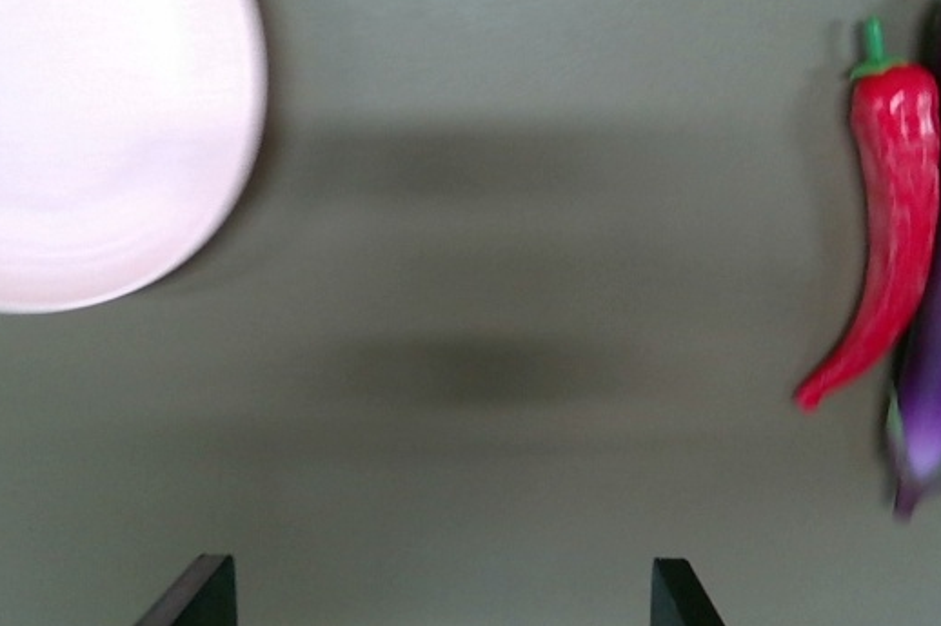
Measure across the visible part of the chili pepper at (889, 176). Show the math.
Actual span: about 14.1 cm
Opposite edges: (854, 378), (909, 64)
Apparent span = sqrt((909 - 854)^2 + (378 - 64)^2) = 319 px
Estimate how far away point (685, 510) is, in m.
0.362
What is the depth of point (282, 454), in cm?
33.6
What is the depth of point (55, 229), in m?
0.286
